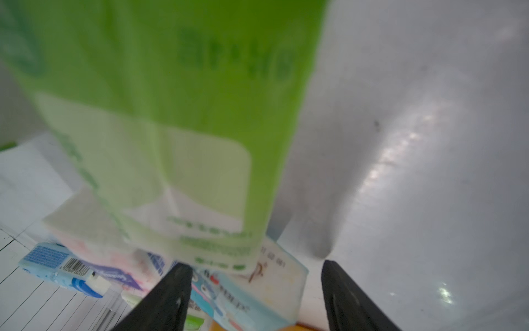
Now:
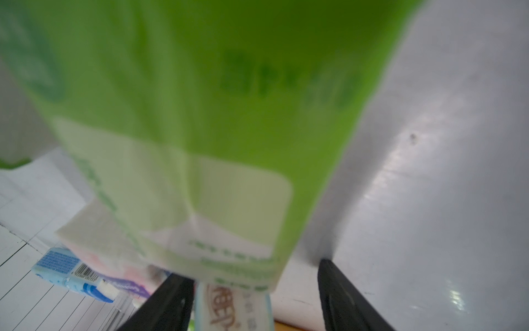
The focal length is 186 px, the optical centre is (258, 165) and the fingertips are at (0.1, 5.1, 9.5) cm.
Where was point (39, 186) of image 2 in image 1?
[26, 177]
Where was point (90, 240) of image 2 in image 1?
[77, 227]
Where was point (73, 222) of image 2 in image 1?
[60, 210]
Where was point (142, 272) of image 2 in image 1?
[128, 259]
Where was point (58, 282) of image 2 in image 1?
[46, 277]
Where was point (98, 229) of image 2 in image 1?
[83, 217]
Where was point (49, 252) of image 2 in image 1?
[37, 247]
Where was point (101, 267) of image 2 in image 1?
[88, 254]
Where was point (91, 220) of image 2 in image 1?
[77, 208]
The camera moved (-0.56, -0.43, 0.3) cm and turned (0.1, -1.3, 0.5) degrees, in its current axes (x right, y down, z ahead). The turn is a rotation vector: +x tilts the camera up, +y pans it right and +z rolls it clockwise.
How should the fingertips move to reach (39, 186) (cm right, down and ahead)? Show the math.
Same point in image 1: (26, 177)
Lens distortion: small
Corrected for the turn = (26, 177) rotated by (-0.1, 1.3, -0.5) degrees = (37, 179)
Parallax in y = 179 - 186 = -7 px, too small to triangulate
Depth ~ 12.0 cm
Right of the camera ~ -14.2 cm
Down from the camera ~ 1.2 cm
From the fingertips = (right, down, depth) - fingertips = (-14.2, 1.2, 12.0) - (0.1, 5.1, 9.5) = (-14.3, -3.9, 2.5) cm
Would closing now pinch that exact spot? no
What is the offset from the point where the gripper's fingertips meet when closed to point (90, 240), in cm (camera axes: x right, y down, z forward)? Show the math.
Same point in image 1: (77, 227)
Lens distortion: small
Corrected for the turn = (77, 227) rotated by (-0.1, 1.3, -0.5) degrees = (85, 228)
Parallax in y = 228 - 240 = -12 px
Pixels from centre = 228 - 165 = 63 px
Depth = (focal length * move down - pixels from centre * move ahead) / parallax = (186 * (-0.43) - 63 * 0.3) / (-12) = (-79.98 - 18.9) / (-12) = -98.88 / (-12) = 8.2 cm
Right of the camera ~ -7.4 cm
Down from the camera ~ 3.1 cm
From the fingertips = (right, down, depth) - fingertips = (-7.4, 3.1, 8.2) - (0.1, 5.1, 9.5) = (-7.5, -2.0, -1.3) cm
Would closing now pinch that exact spot? no
